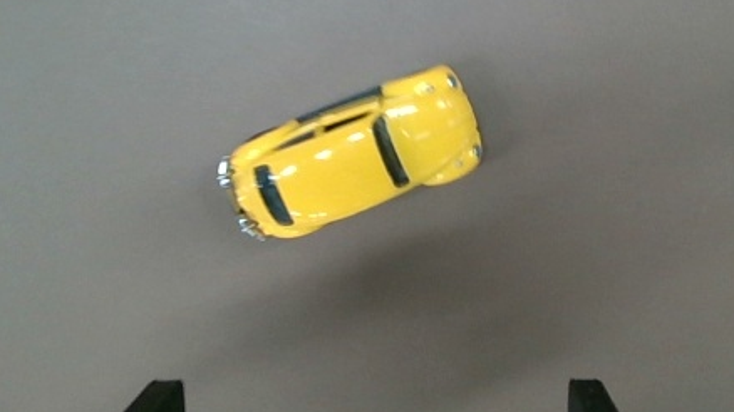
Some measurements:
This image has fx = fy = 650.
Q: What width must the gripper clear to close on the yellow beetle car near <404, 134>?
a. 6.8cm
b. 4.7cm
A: b
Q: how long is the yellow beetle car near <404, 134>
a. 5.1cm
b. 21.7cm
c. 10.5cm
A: c
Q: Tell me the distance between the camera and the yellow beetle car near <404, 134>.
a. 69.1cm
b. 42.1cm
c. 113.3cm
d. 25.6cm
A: d
